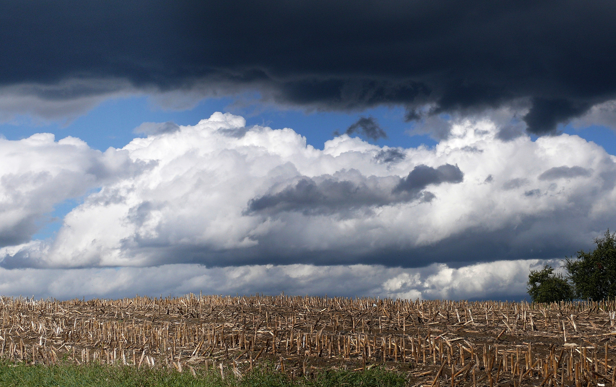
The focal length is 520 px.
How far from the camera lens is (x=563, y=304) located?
143 ft

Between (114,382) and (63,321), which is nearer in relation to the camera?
(114,382)

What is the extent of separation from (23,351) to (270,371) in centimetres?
1511

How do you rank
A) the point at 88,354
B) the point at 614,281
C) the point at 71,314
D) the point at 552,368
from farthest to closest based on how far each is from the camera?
1. the point at 614,281
2. the point at 71,314
3. the point at 88,354
4. the point at 552,368

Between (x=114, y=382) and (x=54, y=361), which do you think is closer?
(x=114, y=382)

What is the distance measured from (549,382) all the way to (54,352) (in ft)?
70.4

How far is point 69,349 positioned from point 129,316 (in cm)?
818

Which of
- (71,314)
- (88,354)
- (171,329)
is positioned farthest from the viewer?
(71,314)

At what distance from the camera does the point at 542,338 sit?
22.5 m

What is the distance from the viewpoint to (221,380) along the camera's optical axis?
17328 mm

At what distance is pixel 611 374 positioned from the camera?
15117 millimetres

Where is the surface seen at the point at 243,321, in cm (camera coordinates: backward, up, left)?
(-2730, -670, 340)

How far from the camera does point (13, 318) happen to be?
35625 mm

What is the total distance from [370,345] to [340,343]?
46.3 inches

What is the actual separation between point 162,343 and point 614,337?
779 inches

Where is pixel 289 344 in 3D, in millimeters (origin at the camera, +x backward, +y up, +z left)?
(-20891, -6064, 734)

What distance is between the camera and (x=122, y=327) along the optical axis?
2841 centimetres

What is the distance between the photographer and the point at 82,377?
62.4 ft

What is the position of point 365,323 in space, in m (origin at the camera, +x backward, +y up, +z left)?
(-26.62, -6.65, -2.93)

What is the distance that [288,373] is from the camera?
1778 cm

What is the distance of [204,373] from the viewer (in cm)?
1833

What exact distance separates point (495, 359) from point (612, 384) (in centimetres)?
379

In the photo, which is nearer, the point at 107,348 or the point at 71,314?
the point at 107,348
